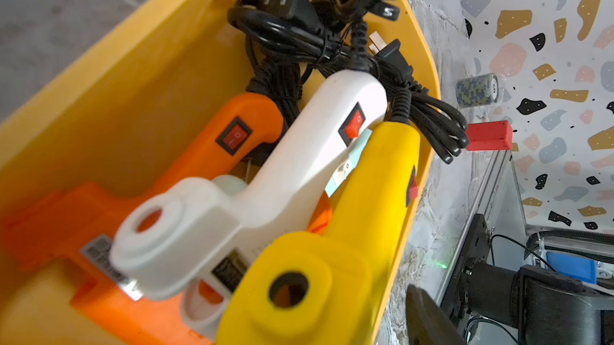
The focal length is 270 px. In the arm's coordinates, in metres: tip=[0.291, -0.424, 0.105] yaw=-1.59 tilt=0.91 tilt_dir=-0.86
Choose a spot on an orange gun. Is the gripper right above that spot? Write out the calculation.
Orange gun: at (70, 225)
Going straight down, the gripper lands at: (235, 251)
Error right in the image ~ -0.071 m
Error up in the image ~ 0.026 m
Image right, in the arm's axes = (cos(yaw), sin(yaw)) = (cos(-1.59), sin(-1.59)) = (-0.019, -1.000)
Image up, in the arm's axes = (-sin(yaw), cos(yaw)) = (1.000, -0.019)
Move = error right * image right + error up * image up = -0.071 * (-0.019, -1.000) + 0.026 * (1.000, -0.019) = (0.027, 0.071) m
New position = tip + move = (0.291, -0.424) + (0.027, 0.071) = (0.318, -0.353) m
Length of the move = sqrt(0.027**2 + 0.071**2) = 0.076 m
Lined up (within 0.02 m)? 0.076 >= 0.02, so no
